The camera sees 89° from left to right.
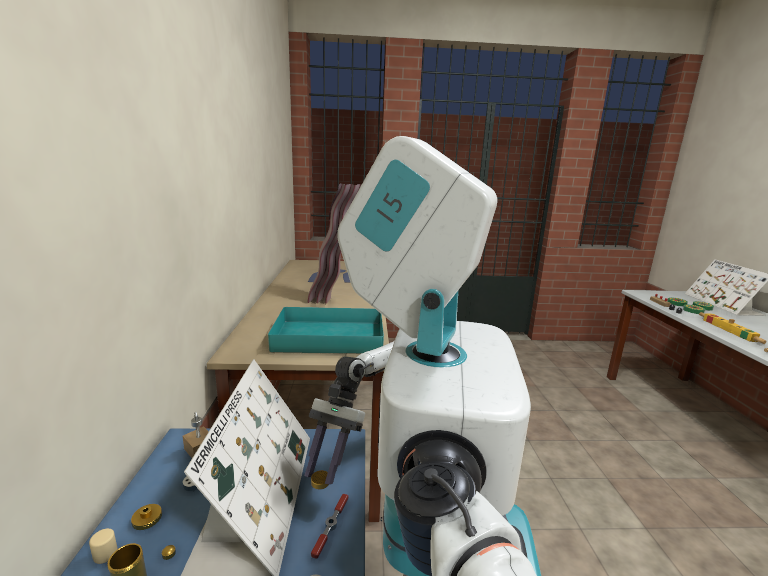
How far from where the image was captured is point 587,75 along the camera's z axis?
3066 mm

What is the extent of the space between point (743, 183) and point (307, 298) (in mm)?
3060

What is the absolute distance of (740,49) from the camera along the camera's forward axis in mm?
2757

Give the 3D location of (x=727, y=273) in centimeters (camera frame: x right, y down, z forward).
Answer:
(232.0, -9.8, 265.2)

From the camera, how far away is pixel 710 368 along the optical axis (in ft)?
9.61

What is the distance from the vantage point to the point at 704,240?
9.888 ft

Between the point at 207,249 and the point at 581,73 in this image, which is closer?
the point at 207,249

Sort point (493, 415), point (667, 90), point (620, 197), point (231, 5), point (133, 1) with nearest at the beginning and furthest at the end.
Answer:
point (493, 415) < point (133, 1) < point (231, 5) < point (667, 90) < point (620, 197)

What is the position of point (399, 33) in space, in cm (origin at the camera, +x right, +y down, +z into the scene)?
(11.6, -189.6, 292.5)

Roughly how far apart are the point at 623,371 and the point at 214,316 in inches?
124.19

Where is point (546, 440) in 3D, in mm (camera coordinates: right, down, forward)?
(972, 912, 2347)

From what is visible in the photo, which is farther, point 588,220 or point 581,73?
point 588,220

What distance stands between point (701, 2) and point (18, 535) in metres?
4.58

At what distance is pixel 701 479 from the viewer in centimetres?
209.0

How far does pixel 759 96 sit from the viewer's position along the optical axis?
2616 mm

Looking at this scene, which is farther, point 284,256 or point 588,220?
point 588,220

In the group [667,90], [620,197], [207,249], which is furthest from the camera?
[620,197]

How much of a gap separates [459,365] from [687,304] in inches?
105.38

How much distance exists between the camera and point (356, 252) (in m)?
0.62

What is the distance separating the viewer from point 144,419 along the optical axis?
1081 mm

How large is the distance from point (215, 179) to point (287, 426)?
1.02 m

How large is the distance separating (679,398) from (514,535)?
3227mm

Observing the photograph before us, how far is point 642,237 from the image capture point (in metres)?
3.49
